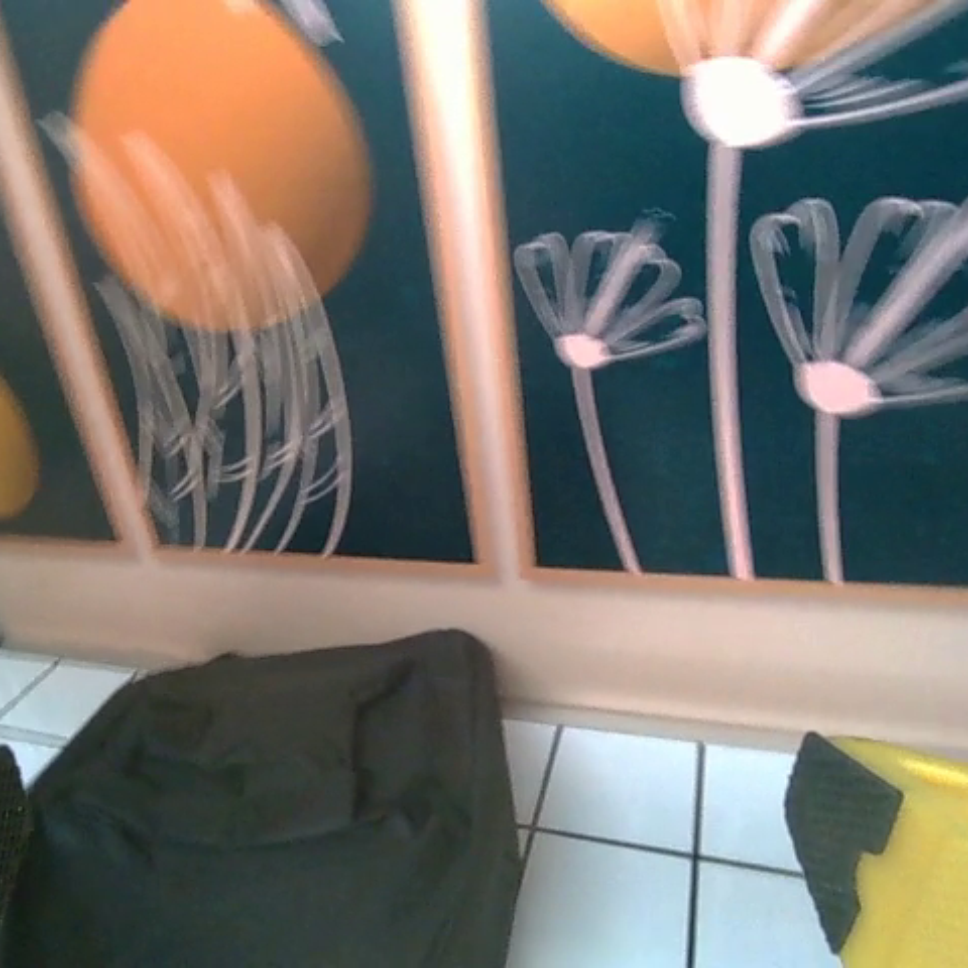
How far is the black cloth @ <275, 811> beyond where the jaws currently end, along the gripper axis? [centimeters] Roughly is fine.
29 cm.
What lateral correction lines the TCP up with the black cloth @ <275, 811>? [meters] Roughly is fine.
Left by 0.07 m.
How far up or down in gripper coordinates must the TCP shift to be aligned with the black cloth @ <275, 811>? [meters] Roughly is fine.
Down by 0.33 m.
